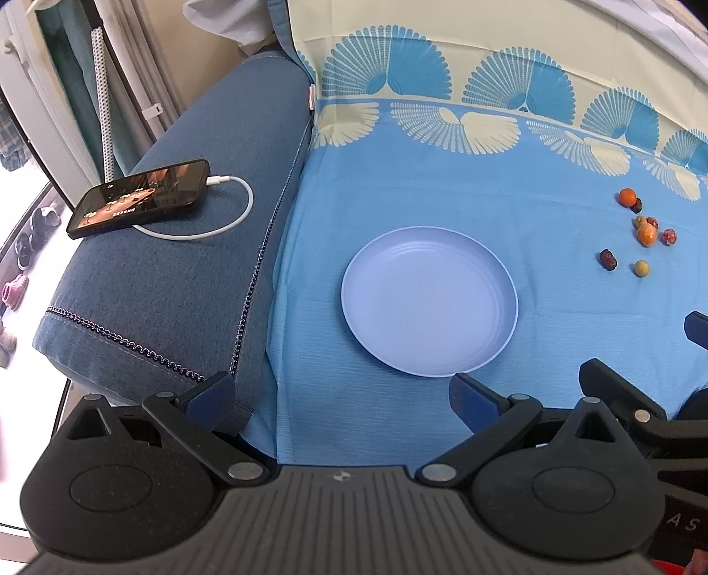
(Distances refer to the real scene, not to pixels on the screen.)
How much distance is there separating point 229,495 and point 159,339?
0.217 m

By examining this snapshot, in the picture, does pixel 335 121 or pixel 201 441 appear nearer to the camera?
pixel 201 441

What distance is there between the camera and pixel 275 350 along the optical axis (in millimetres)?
336

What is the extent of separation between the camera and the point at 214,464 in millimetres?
61

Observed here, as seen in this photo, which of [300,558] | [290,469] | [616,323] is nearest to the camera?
[300,558]

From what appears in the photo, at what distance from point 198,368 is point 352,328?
0.520ft

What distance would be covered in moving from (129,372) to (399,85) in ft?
2.189

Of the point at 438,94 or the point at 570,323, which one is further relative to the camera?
the point at 438,94

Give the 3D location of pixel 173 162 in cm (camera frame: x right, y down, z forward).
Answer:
(-19.9, -15.2, 32.2)

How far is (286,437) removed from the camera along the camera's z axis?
28.8 cm

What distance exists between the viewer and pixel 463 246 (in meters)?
0.394

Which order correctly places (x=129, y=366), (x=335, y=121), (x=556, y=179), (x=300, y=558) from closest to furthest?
(x=300, y=558)
(x=129, y=366)
(x=556, y=179)
(x=335, y=121)

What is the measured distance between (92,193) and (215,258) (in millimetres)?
186

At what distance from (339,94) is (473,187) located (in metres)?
0.341

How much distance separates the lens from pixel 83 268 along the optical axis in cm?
23.4

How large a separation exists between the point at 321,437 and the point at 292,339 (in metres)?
0.112

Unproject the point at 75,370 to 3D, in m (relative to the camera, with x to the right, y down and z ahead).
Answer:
(-0.211, 0.060, 0.189)

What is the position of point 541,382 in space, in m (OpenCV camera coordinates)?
(0.214, 0.096, 0.302)

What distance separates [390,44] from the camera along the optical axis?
50.5 cm

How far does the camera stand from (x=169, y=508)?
43mm

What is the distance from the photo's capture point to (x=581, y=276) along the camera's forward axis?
14.45 inches

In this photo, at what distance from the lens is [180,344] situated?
9.53 inches

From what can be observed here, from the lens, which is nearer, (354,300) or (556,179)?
(354,300)
